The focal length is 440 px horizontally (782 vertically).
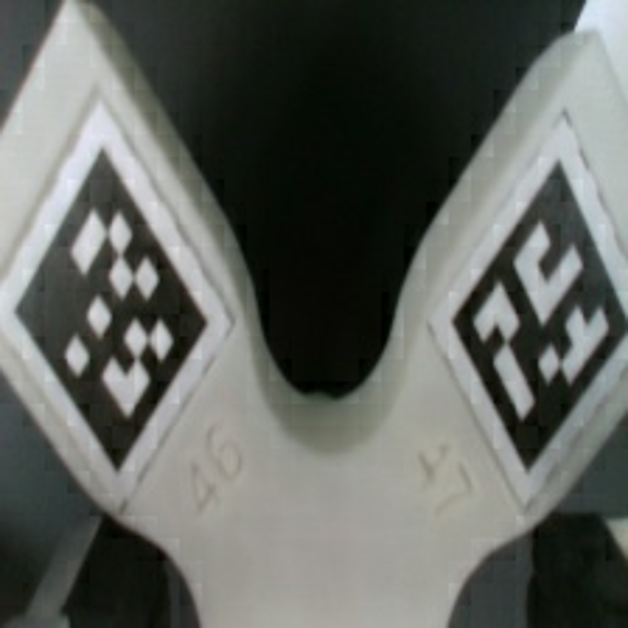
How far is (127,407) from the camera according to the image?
2.64 inches

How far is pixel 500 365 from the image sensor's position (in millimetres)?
68

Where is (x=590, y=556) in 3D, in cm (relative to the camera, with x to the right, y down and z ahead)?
(4.4, 2.3, 7.2)

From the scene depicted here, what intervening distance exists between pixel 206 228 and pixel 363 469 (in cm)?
2.8

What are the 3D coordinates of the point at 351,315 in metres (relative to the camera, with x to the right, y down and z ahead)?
(0.008, 0.001, 0.106)

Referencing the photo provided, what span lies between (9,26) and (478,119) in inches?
4.01

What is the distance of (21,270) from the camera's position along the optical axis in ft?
0.209

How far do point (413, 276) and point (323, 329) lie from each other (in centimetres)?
4.1

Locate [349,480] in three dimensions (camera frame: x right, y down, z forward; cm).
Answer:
(0.4, 1.3, 6.1)

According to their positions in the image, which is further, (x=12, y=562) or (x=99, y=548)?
(x=12, y=562)

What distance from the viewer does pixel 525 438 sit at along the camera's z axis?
0.070 m

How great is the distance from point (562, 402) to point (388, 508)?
0.030 meters

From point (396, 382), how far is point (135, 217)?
0.039 meters

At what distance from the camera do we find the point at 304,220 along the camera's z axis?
10.2 centimetres

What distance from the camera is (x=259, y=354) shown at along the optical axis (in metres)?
0.063

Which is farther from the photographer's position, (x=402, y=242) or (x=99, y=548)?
(x=402, y=242)

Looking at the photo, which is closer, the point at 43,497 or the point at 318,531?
the point at 318,531

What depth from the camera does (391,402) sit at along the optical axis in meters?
0.065

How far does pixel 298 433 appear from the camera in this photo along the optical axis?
0.062 metres

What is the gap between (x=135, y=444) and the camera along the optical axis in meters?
0.068

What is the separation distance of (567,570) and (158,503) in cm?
6.4
